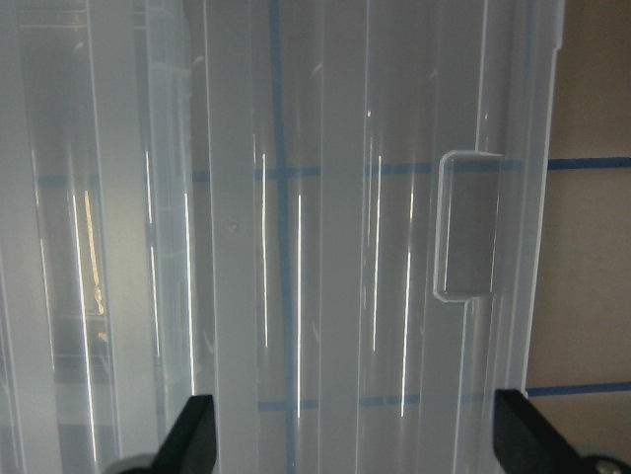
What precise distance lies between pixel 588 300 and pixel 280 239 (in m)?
0.31

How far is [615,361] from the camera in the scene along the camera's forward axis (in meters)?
0.47

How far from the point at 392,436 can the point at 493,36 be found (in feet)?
1.31

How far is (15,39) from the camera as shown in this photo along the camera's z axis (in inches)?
15.40

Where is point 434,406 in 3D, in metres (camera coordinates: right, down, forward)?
(0.120, 0.171, 0.467)

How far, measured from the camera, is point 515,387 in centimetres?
46.9

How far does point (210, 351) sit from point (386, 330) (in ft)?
0.57

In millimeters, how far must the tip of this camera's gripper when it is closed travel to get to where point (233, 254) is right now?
289

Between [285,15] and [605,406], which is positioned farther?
[605,406]

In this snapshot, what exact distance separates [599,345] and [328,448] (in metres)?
0.30

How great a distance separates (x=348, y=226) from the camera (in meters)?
0.43

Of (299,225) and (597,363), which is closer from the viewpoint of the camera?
(299,225)

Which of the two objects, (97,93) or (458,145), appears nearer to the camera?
(97,93)

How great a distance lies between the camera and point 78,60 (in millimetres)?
397

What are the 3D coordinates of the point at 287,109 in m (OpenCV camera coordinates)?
(-0.026, -0.117, 0.413)

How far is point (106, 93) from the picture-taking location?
392 mm

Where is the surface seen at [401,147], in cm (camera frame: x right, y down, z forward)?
(7.9, -8.4, 42.4)

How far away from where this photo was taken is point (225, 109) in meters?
0.41

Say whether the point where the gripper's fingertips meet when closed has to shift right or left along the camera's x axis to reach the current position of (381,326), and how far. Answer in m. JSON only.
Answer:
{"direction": "right", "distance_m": 0.051}

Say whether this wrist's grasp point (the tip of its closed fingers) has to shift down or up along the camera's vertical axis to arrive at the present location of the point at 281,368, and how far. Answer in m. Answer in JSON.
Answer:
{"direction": "down", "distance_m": 0.071}

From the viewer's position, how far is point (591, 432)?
0.48 metres

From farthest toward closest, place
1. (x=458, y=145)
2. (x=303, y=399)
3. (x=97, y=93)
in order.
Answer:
(x=303, y=399) → (x=458, y=145) → (x=97, y=93)

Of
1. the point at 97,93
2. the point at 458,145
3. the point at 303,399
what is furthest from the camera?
the point at 303,399

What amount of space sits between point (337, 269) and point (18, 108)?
318 mm

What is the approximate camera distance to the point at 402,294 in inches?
17.59

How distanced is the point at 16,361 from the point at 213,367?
0.19 metres

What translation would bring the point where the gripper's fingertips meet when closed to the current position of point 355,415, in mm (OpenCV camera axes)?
(27, 121, 304)
